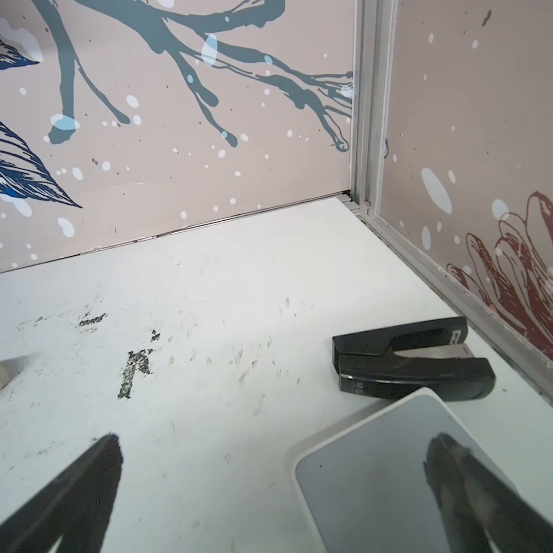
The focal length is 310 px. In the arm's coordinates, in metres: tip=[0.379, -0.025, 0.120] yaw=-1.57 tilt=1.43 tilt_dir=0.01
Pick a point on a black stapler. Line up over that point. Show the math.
Black stapler: pixel (409, 364)
Spot straight below the gripper: below the image
Offset right in the image ≈ 0.086 m
Offset up in the image ≈ 0.093 m
Image right, in the arm's axes = (cos(yaw), sin(yaw)) = (cos(-1.57), sin(-1.57)) = (0.001, -1.000)
Image up, in the arm's axes = (-sin(yaw), cos(yaw)) = (1.000, 0.001)
Move = offset right × image right + offset up × image up = 0.086 × (0.001, -1.000) + 0.093 × (1.000, 0.001) = (0.093, -0.086) m
Goal = tip + move = (0.379, -0.025) + (0.093, -0.086) = (0.472, -0.111) m
Length of the move = √(0.093² + (-0.086)²) = 0.127 m
Lined up already (within 0.02 m)? 0.127 ≥ 0.02, so no
